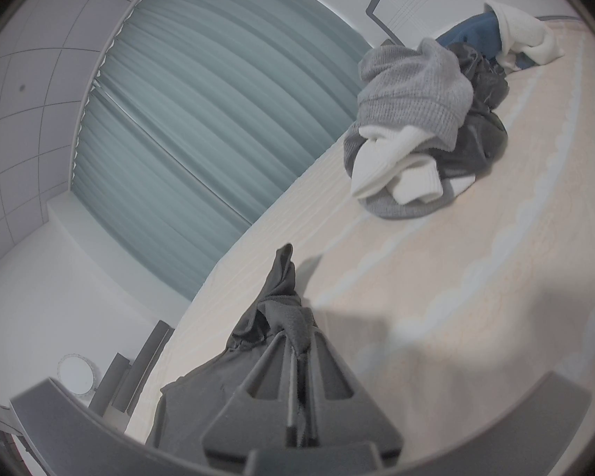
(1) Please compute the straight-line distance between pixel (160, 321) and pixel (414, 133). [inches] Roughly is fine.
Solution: The distance is about 106 in.
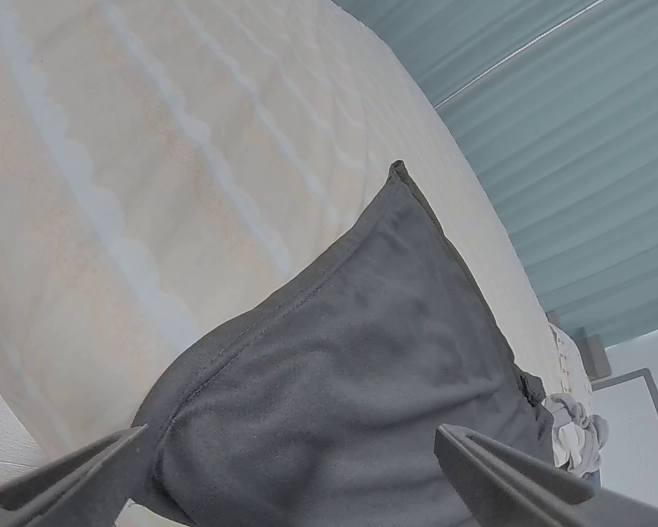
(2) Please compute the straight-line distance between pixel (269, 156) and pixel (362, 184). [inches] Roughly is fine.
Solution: The distance is about 5 in.
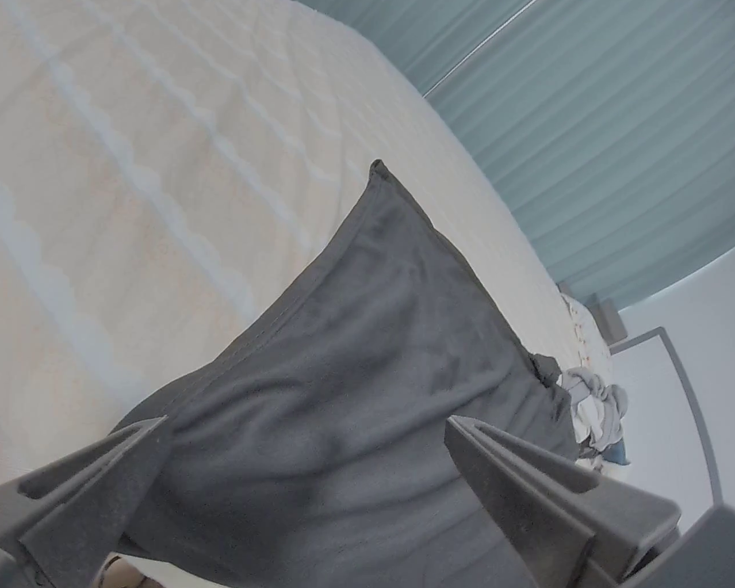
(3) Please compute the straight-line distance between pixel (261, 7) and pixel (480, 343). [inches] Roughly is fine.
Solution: The distance is about 27 in.
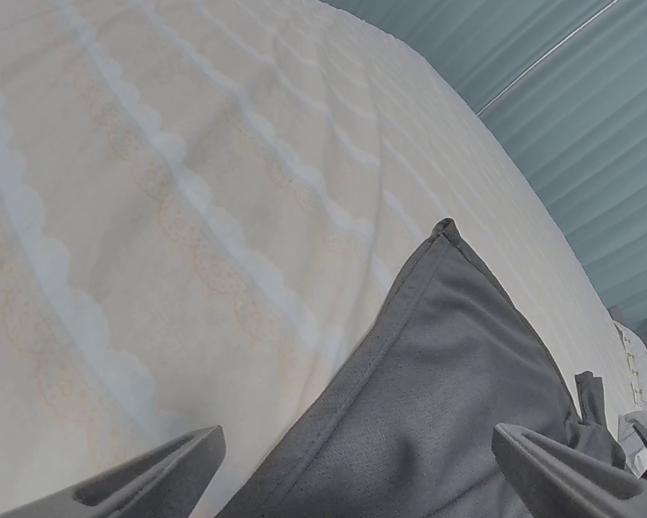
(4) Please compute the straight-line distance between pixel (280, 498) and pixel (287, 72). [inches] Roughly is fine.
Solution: The distance is about 13 in.
